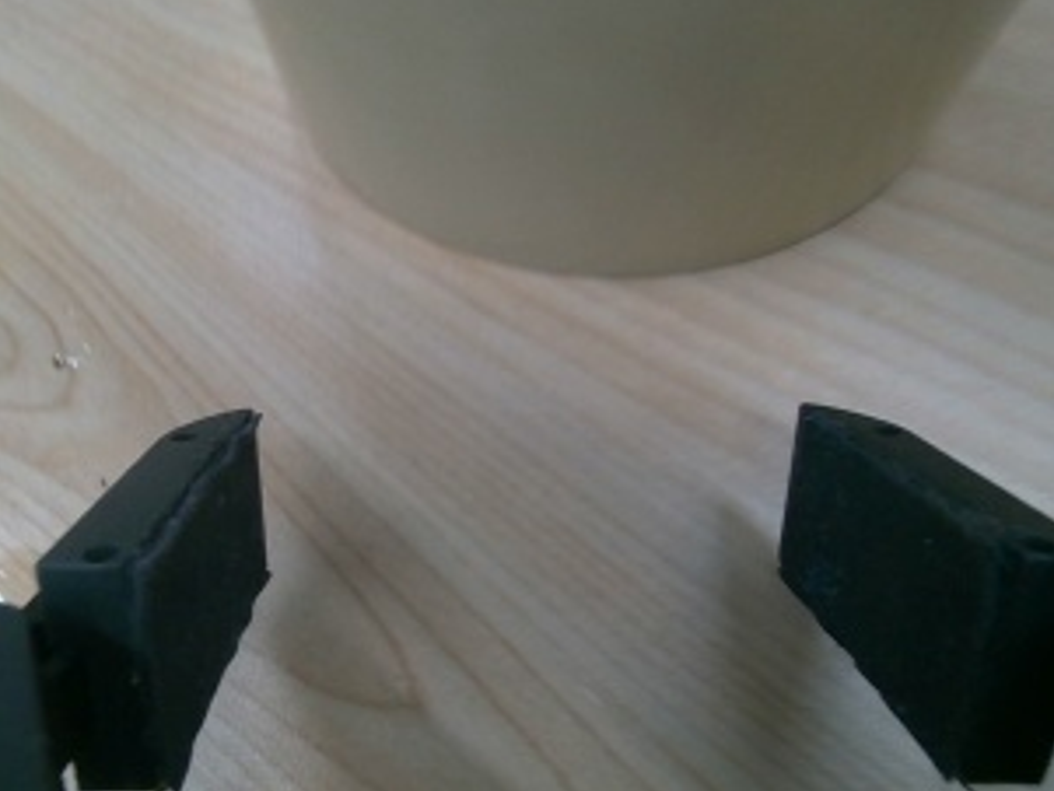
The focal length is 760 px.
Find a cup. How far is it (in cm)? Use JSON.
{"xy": [597, 127], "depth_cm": 10.2}
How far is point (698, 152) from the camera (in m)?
0.106
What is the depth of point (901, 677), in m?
0.072
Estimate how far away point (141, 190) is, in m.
0.150
